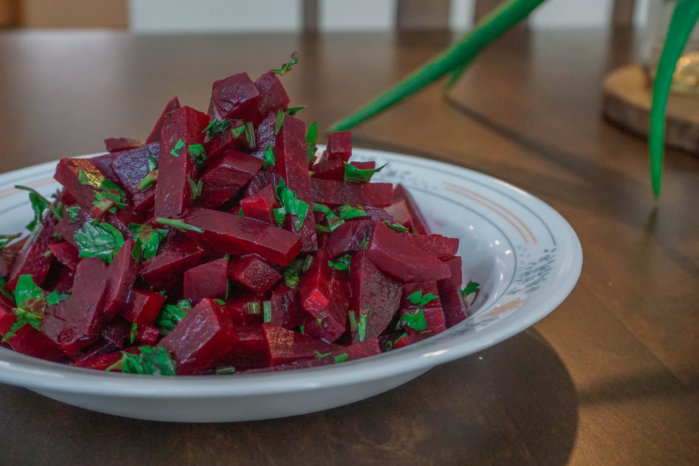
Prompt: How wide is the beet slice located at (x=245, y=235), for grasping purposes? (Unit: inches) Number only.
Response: 0.5

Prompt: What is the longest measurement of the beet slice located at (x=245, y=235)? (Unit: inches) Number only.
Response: 1.7

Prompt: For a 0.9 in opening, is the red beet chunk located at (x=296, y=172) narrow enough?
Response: Yes.

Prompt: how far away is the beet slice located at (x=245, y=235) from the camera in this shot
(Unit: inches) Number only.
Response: 12.9

